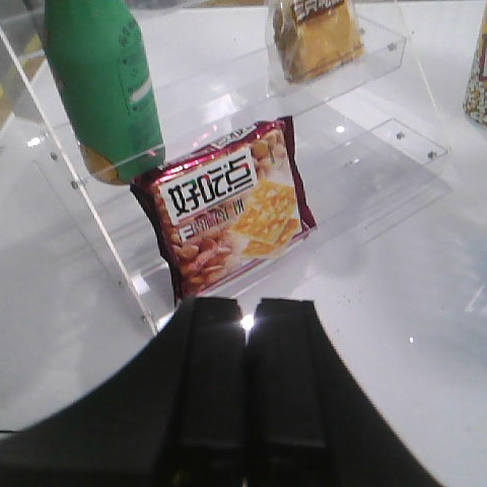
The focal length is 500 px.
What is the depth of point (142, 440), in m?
0.067
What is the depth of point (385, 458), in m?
0.070
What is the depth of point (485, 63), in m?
0.546
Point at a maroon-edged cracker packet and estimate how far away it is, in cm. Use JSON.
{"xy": [226, 210], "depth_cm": 39.7}
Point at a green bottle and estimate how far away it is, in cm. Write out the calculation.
Location: (96, 56)
Endpoints: (61, 97), (149, 78)
Size in the image = √((149 − 61)² + (97 − 78)²) = 90 px
True size ≈ 6.2 cm
Depth = focal length × true size ÷ size in the image = 500 × 6.2 ÷ 90 = 34.4 cm
